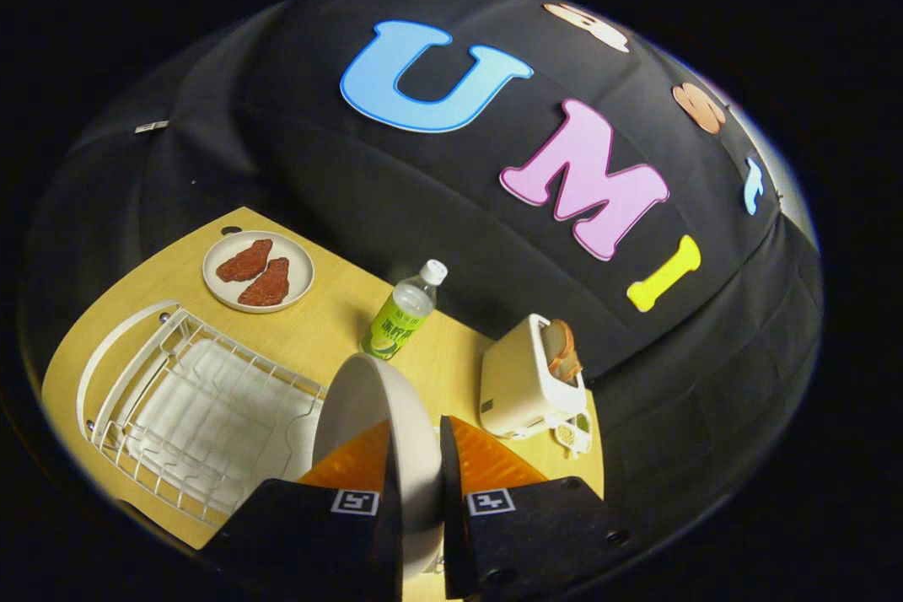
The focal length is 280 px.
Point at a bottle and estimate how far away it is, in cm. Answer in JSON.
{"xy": [404, 314], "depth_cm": 34.8}
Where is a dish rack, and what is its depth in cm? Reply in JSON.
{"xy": [204, 416], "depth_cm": 22.7}
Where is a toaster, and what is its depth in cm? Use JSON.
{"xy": [524, 384], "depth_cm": 38.8}
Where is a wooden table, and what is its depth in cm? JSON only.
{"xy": [318, 319], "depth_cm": 43.3}
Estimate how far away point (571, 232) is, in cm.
53.4
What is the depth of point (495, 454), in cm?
9.7
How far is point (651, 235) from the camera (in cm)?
49.8
